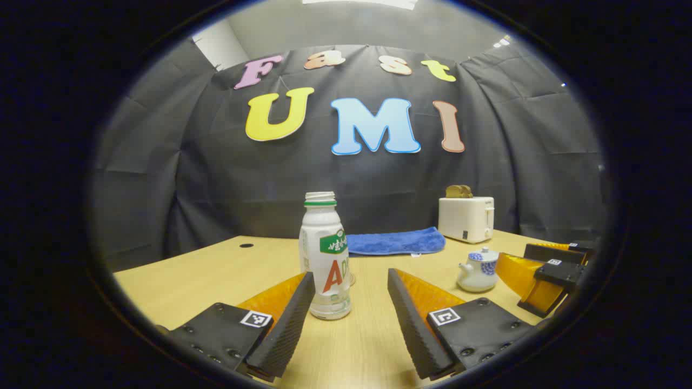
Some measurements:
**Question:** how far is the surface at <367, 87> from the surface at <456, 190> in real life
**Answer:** ~0.699 metres

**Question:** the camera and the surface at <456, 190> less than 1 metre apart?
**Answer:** yes

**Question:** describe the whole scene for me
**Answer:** It's a fisheye view over a light wooden table, with two black and orange gripper fingers on either side of a white bottle. A folded blue cloth, a toaster with bread in it and a small blue and white teapot sit further back or to the right. Colorful letters reading "Fast UMI" hang on a dark curtain behind.

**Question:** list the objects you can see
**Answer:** A white bottle, a blue cloth, a white toaster with bread, a small teapot, gripper fingers and colorful letters on a dark curtain.

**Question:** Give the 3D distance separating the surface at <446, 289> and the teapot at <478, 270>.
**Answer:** My estimate is 0.076 metres.

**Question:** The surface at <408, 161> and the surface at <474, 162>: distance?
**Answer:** Somewhere around 0.402 metres.

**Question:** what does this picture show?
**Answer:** A gripper's view of a wooden table with a bottle between its fingers and a few household items behind, in front of a dark curtain.

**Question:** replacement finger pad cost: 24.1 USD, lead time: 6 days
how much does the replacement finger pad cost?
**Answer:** The replacement finger pad costs 24.1 USD.

